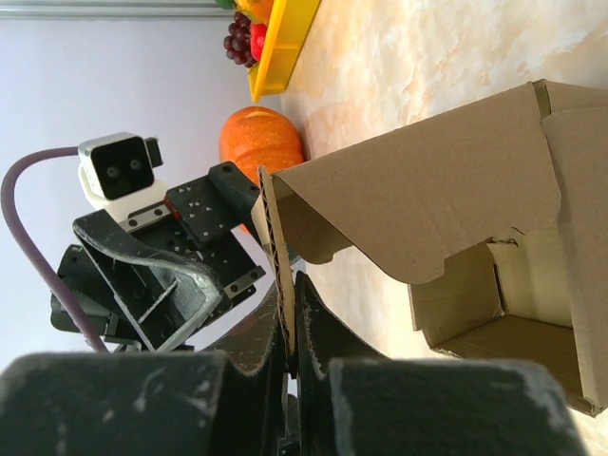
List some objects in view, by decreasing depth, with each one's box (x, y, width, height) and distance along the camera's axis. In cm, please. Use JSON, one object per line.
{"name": "purple grape bunch", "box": [223, 11, 33, 57], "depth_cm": 64.4}
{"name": "orange pumpkin", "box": [219, 106, 85, 80], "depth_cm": 57.2}
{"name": "red toy fruit", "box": [251, 24, 16, 37], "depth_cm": 56.9}
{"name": "yellow plastic tray", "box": [248, 0, 73, 103], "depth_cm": 49.6}

